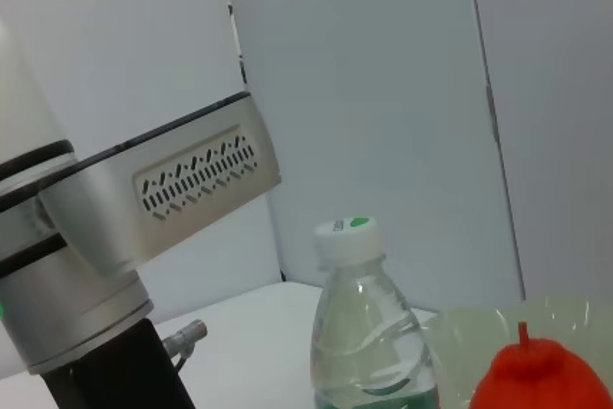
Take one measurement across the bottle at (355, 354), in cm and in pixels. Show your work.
Actual size ≈ 5.4 cm
Endpoints: (311, 362), (423, 344)
Size in the image = √((423 − 311)² + (362 − 344)²) = 113 px
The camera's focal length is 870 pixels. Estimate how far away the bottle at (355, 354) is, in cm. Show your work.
Depth = focal length × actual size / size in the image = 870 × 5.4 / 113 = 41.6 cm
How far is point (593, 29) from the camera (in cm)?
60.8
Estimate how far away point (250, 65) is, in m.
0.999
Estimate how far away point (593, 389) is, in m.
0.490
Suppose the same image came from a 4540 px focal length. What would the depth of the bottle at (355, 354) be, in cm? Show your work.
Depth = focal length × actual size / size in the image = 4540 × 5.4 / 113 = 217.0 cm
